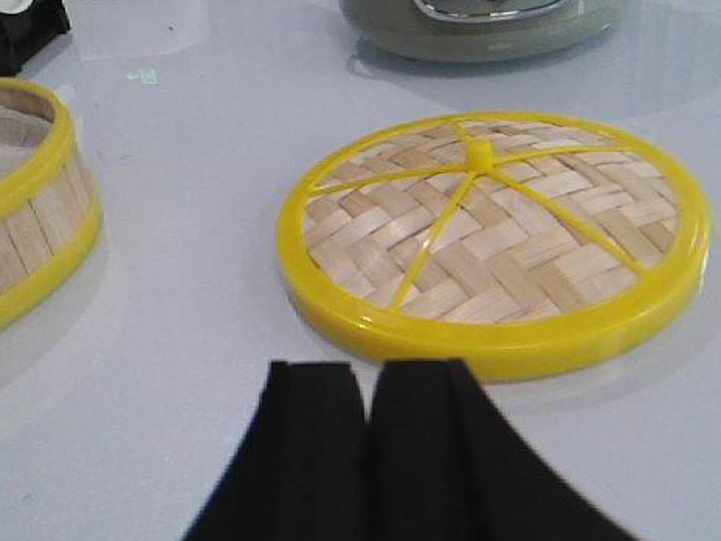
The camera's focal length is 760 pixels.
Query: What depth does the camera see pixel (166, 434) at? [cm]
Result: approx. 32.7 cm
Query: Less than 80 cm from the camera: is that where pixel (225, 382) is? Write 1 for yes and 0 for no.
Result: 1
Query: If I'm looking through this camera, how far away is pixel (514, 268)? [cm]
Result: approx. 34.5 cm
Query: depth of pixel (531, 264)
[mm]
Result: approx. 346 mm
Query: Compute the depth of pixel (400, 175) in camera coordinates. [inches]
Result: approx. 16.1 in
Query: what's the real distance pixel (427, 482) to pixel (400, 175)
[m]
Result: approx. 0.329 m
